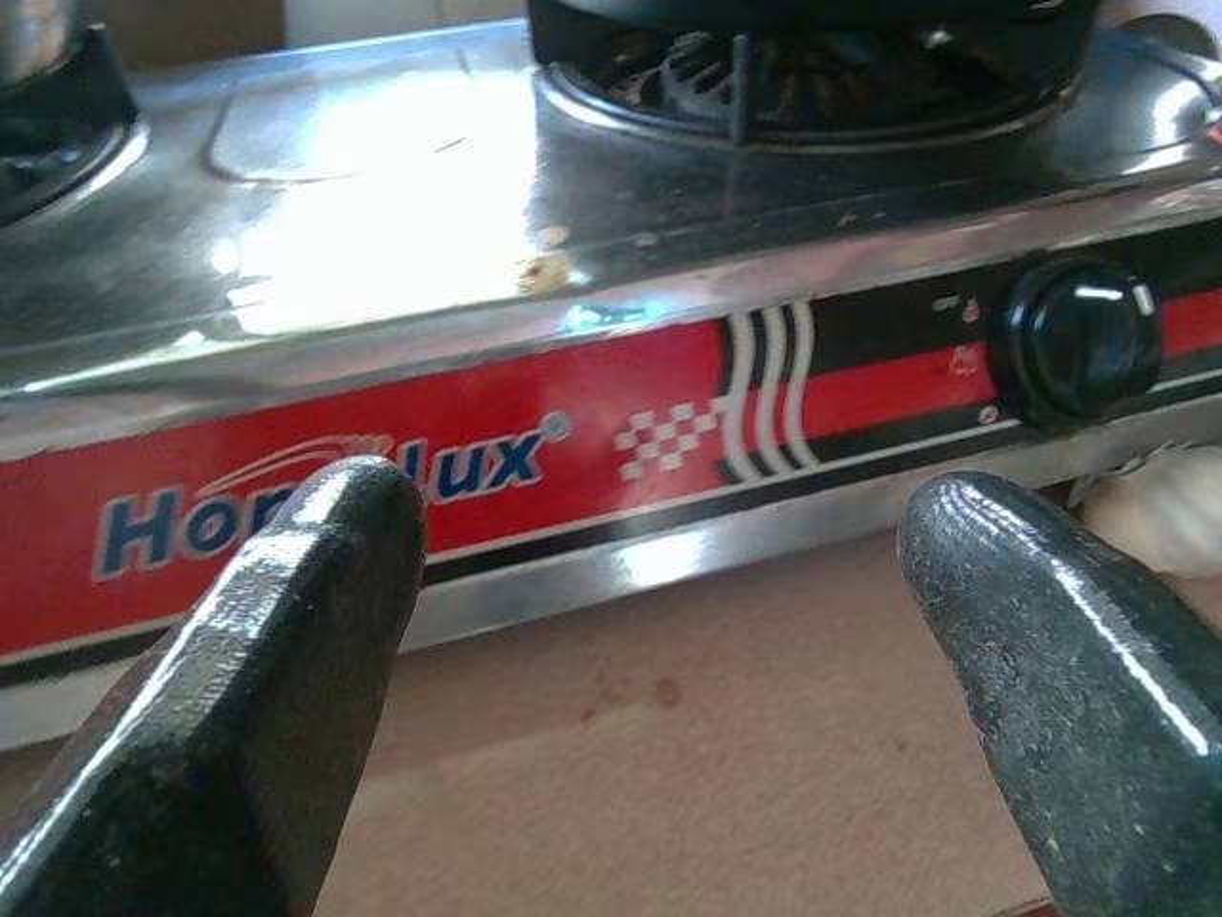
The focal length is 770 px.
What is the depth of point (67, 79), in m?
0.297
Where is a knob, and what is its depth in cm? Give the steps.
Location: (1083, 339)
Opposite edges: (1055, 260), (1094, 416)
Size in pixels = √((1094 − 1055)² + (416 − 260)²) = 161 px
True size ≈ 4.7 cm
Depth = focal length × true size / size in pixels = 770 × 4.7 / 161 = 22.5 cm
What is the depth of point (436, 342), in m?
0.190
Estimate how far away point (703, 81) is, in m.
0.270
